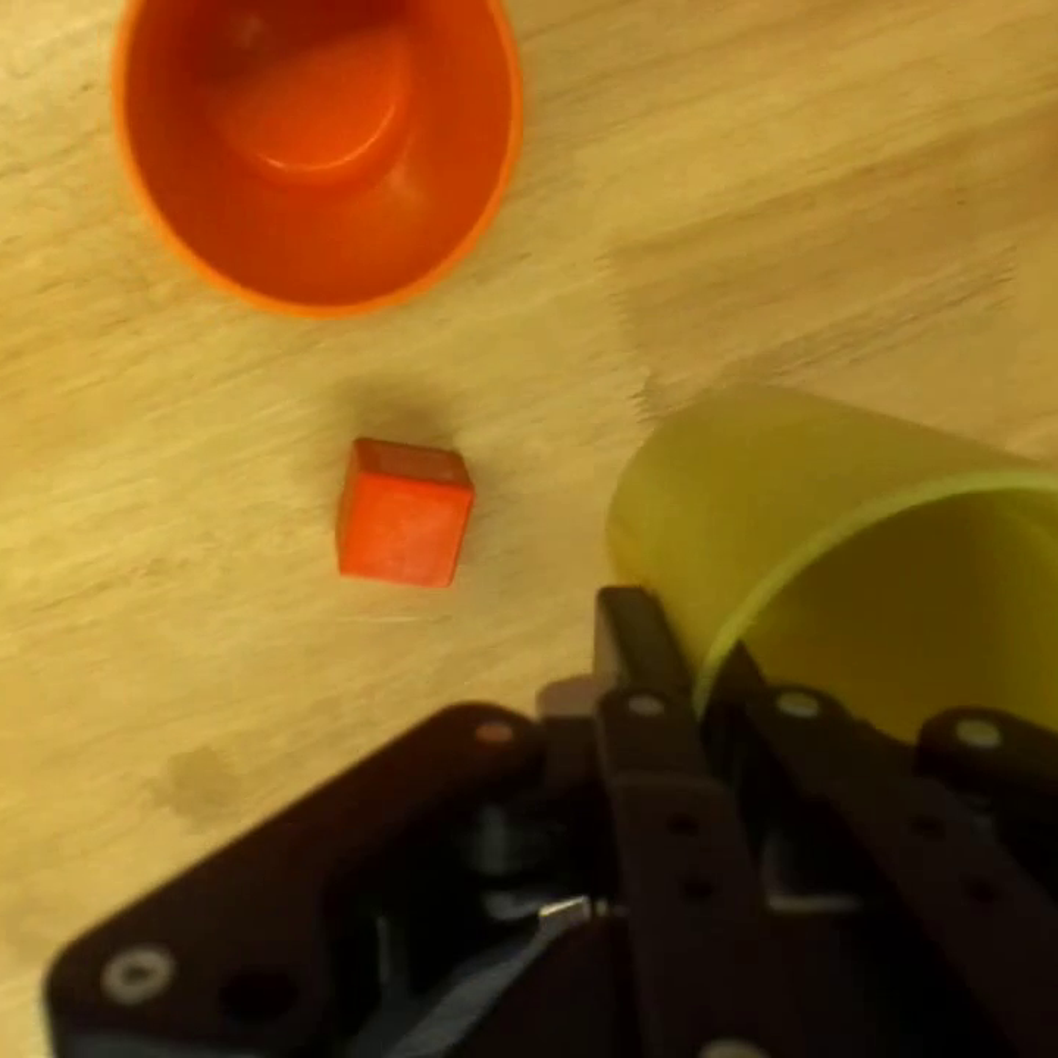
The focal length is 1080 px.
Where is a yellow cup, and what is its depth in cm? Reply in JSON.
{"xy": [776, 487], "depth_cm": 15.4}
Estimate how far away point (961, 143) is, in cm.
33.6
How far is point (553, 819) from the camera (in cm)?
12.2
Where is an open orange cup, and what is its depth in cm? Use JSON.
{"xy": [335, 206], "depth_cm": 28.4}
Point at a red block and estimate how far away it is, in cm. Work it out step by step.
Pixel: (401, 517)
Endpoints: (394, 582), (416, 446)
Span in pixels = sqrt((416 - 394)**2 + (582 - 446)**2) = 138 px
True span ~ 4.4 cm
Depth = focal length * true span / span in pixels = 1080 * 4.4 / 138 = 34.4 cm
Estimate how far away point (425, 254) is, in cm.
23.7
